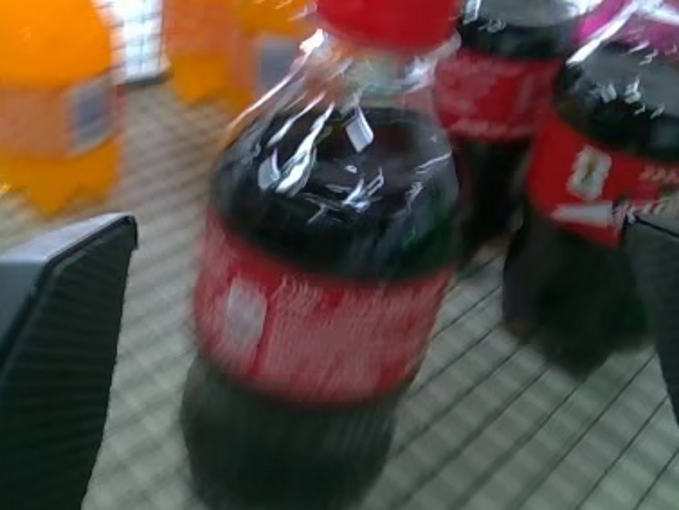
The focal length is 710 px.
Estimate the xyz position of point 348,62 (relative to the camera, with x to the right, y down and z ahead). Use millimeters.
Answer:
(2, -43, 158)

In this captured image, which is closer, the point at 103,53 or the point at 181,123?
the point at 103,53

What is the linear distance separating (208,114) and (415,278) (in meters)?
0.264

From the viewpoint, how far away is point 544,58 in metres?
0.252

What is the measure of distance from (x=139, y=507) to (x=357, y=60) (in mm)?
143

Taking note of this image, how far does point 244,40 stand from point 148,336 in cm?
15.2

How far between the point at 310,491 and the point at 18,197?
0.603 feet

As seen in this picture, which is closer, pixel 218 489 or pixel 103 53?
pixel 218 489

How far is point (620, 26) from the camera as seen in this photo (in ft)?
0.729

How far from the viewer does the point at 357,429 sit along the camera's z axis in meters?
0.195

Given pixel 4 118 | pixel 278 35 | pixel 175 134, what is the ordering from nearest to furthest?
pixel 4 118
pixel 278 35
pixel 175 134

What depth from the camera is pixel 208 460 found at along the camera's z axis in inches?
8.23

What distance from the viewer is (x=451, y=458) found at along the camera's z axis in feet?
0.793

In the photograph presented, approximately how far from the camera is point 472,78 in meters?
0.254

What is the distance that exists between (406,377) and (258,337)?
0.143 ft

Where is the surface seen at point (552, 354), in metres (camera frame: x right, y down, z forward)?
(0.082, 0.038, 0.284)

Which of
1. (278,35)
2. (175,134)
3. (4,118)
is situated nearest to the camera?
(4,118)

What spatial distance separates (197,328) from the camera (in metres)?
0.194

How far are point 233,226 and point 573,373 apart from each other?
0.169 meters

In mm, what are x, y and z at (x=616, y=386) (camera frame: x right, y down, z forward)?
(104, 49, 278)

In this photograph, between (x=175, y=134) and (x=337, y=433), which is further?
(x=175, y=134)

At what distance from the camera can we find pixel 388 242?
15.8 centimetres

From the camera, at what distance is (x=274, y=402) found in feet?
0.603
